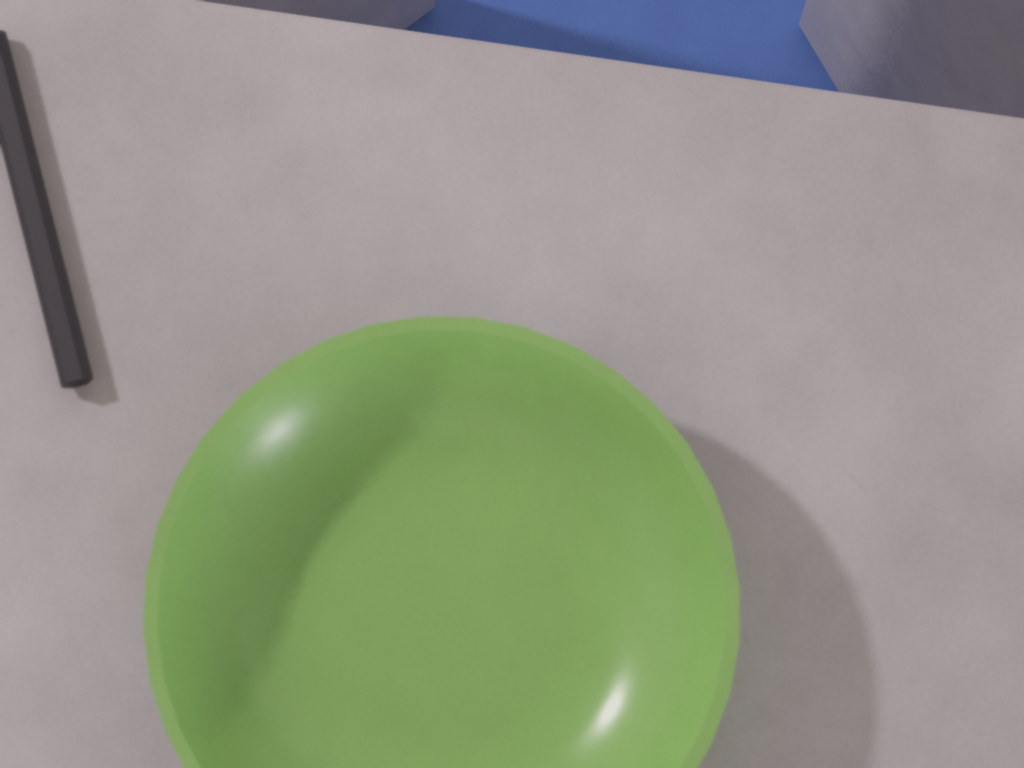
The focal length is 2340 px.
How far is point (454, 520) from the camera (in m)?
0.51
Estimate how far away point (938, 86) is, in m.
0.92
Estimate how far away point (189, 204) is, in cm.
52.5
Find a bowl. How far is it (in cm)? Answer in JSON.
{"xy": [442, 565], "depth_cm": 50.7}
